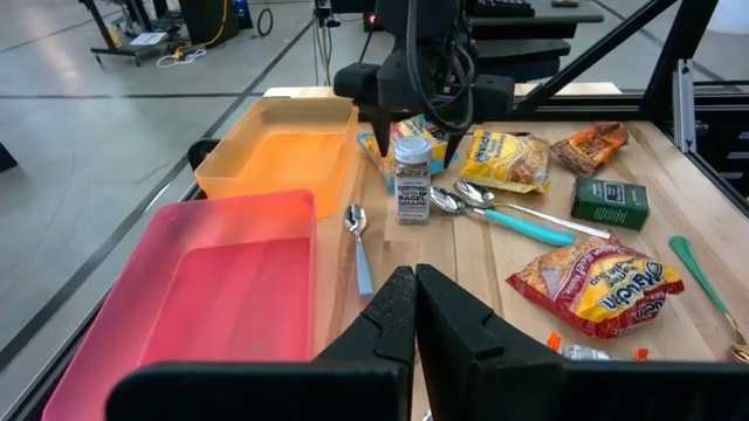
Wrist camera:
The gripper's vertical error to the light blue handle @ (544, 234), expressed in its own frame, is 4.7 inches down.
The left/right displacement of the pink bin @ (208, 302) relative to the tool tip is 7.8 inches to the left.
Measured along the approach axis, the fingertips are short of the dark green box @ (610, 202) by 13.4 inches.
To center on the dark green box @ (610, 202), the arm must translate right.
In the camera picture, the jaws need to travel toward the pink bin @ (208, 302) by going down.
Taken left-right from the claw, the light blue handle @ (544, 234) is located 7.3 inches to the right.
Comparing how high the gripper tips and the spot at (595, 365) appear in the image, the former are higher.
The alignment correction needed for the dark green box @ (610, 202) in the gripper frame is 10.7 inches to the right and 3.5 inches down.
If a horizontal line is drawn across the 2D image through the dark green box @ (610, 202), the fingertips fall below it.
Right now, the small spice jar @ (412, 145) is 13.7 inches from the gripper tips.
